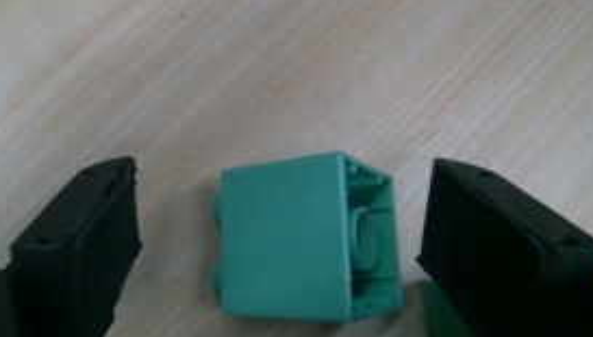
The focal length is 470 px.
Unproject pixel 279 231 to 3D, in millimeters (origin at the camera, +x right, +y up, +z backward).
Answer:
(-4, -12, -89)

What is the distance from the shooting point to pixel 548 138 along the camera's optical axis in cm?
14.3

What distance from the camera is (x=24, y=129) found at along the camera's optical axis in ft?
0.356

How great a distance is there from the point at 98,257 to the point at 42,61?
68mm

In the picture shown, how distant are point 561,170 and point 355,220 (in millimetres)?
86

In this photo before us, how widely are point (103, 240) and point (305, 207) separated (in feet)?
0.112

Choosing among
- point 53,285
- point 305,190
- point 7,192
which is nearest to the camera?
point 53,285

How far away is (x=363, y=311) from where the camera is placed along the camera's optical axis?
98 millimetres

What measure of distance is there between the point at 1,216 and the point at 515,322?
106 mm

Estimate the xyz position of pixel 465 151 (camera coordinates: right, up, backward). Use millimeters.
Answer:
(46, 5, -136)

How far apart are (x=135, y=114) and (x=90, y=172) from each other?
35 millimetres

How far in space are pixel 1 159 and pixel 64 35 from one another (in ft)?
0.116

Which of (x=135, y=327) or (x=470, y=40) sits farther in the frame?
(x=470, y=40)

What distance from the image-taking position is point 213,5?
12.7 centimetres

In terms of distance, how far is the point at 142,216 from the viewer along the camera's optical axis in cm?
11.1

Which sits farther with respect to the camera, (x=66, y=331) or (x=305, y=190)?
(x=305, y=190)

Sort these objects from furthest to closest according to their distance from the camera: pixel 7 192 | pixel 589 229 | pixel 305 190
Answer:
pixel 589 229 → pixel 7 192 → pixel 305 190

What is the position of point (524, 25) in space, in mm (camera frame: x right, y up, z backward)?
(68, 43, -151)

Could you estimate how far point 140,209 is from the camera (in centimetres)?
11.1

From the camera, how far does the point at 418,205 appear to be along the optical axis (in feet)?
0.423

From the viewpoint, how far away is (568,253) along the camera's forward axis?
68mm

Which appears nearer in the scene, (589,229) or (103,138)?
(103,138)

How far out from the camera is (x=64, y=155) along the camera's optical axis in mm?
110
